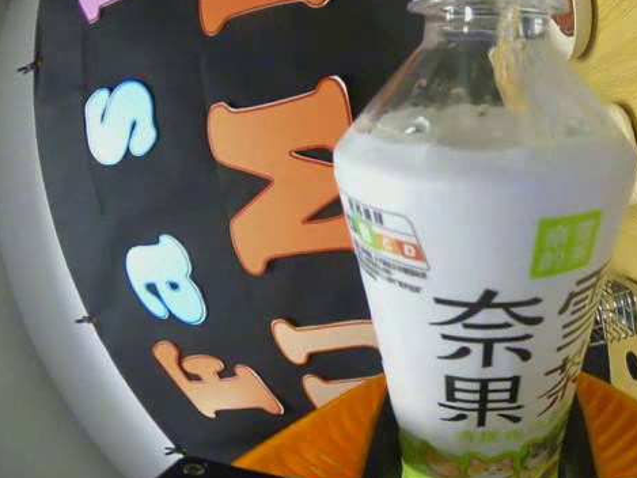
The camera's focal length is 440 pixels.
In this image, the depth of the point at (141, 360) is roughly 109 centimeters.
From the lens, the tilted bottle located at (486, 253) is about 7 centimeters away.
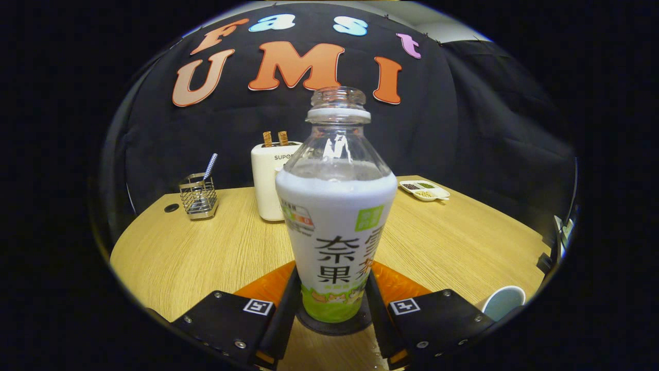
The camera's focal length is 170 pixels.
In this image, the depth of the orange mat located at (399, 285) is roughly 9 centimeters.
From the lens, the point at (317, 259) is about 8 centimeters away.
